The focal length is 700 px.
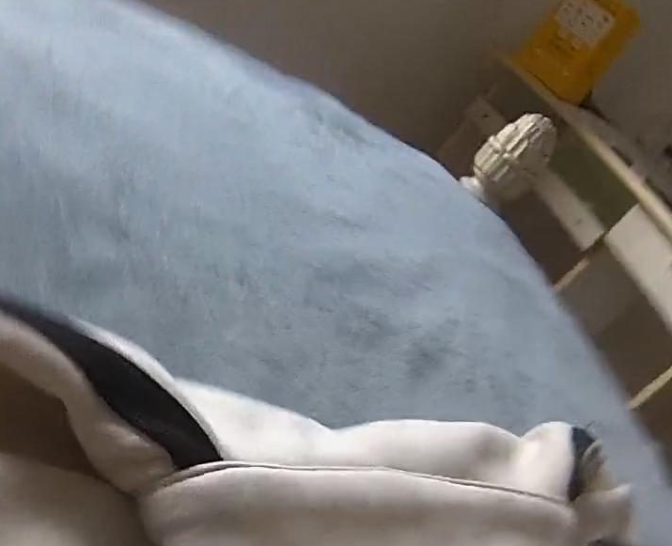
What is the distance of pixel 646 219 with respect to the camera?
3.869 ft

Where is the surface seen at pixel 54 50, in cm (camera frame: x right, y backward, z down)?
(-14.5, -34.9, -12.7)

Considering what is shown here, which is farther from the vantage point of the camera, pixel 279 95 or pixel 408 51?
pixel 408 51

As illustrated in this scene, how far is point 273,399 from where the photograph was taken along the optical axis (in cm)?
24.9

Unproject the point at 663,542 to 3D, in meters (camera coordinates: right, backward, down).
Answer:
(0.282, -0.510, 0.202)

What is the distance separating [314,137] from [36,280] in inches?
13.39

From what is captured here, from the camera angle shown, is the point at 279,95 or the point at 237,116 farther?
the point at 279,95

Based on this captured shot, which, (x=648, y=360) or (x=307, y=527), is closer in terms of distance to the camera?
(x=307, y=527)

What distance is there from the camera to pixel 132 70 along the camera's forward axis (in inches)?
15.67

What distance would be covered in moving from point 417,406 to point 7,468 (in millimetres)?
225

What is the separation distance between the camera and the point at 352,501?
0.530ft

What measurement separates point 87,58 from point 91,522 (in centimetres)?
30.3

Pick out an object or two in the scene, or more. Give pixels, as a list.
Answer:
- black inner collar band (131, 389)

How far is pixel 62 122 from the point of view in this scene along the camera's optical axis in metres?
0.295

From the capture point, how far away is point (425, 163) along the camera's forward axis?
2.405 feet

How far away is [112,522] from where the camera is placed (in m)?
0.143

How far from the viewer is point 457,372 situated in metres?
0.392
